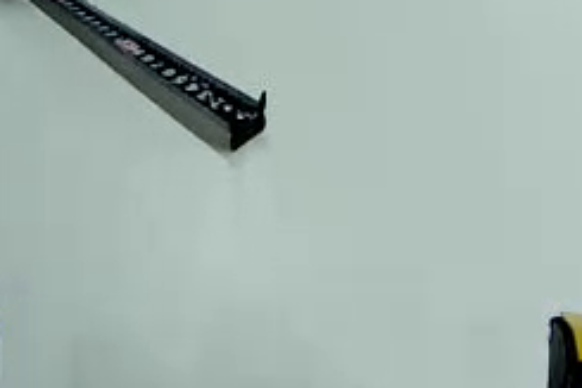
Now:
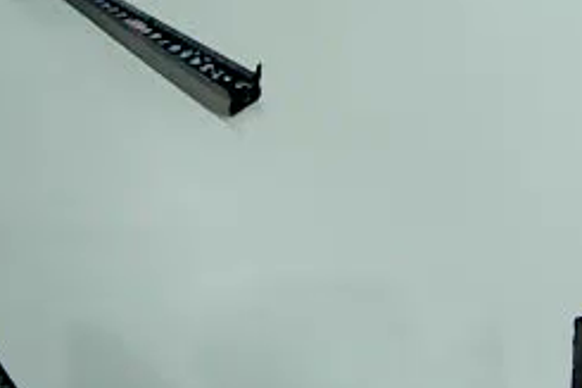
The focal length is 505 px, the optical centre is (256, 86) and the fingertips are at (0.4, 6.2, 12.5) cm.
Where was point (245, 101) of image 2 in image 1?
[248, 133]
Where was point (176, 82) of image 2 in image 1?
[171, 111]
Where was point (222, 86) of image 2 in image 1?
[221, 117]
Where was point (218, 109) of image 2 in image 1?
[217, 142]
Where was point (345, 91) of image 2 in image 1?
[357, 116]
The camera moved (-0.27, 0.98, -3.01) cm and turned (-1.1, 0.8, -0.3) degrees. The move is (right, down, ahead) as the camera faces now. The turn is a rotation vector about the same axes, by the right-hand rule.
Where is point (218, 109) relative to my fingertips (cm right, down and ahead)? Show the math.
In image 1: (217, 142)
Lens distortion: small
Without the rotation = (217, 142) rotated by (1.1, -0.8, 0.3) degrees = (210, 132)
Shift in y = 132 - 109 = 23 px
Pixels from centre = 132 - 86 = 46 px
Depth = (focal length * move down - pixels from centre * move ahead) / shift = (505 * 0.98 - 46 * (-3.01)) / 23 = (494.9 - (-138.46)) / 23 = 633.36 / 23 = 27.5 cm
Right of the camera = (x - centre x) * depth / focal length = (218 - 256) * 27.5 / 505 = -2.1 cm
Down from the camera = (y - centre y) * depth / focal length = (109 - 86) * 27.5 / 505 = 1.3 cm
From the fingertips = (right, down, depth) - fingertips = (-2.1, 1.3, 27.5) - (0.4, 6.2, 12.5) = (-2.5, -4.9, 15.0) cm
Between the fingers? no
